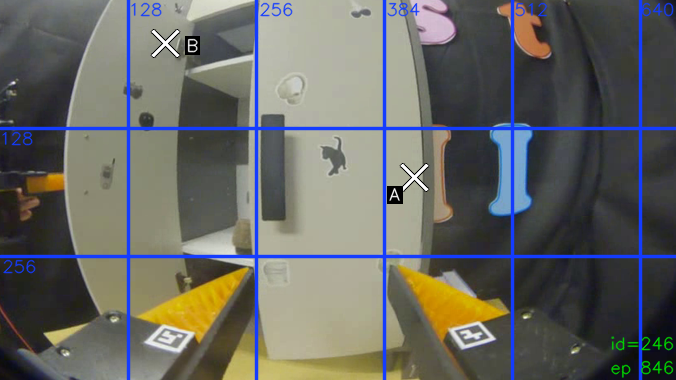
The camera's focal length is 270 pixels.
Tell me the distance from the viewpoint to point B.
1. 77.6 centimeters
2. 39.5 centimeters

2.

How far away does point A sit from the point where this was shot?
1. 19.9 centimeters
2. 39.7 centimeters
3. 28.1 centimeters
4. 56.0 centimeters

2.

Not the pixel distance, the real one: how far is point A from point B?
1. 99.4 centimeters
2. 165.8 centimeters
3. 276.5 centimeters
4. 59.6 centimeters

4.

